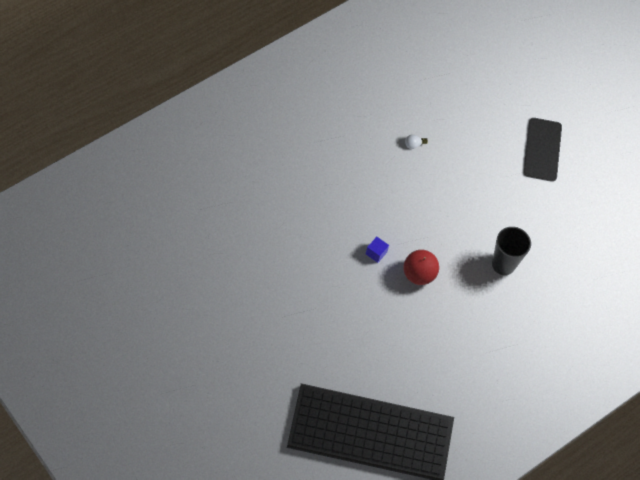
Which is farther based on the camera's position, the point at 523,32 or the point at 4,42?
the point at 4,42

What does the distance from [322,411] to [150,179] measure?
0.608 metres

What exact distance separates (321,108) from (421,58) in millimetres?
260

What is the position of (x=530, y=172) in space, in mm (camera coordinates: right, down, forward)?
(440, -141, 3193)

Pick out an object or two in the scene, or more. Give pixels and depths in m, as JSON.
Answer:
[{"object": "keyboard", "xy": [371, 432], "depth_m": 2.884}, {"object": "cube", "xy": [377, 249], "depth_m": 3.048}]

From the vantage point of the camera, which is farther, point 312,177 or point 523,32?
point 523,32

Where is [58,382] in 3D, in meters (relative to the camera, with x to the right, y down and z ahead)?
(-0.495, 0.270, 2.889)

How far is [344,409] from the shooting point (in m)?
2.900

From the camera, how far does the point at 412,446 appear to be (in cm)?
287.9

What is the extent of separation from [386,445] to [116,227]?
696 mm

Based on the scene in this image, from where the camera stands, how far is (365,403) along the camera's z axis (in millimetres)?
2910

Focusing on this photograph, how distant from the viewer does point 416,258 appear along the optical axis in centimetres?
301.1

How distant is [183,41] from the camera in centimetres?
404.8

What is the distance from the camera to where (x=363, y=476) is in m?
2.860

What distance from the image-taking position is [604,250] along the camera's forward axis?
3.134 m

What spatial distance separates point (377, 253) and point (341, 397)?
12.32 inches

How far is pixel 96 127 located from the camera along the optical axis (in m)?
3.901
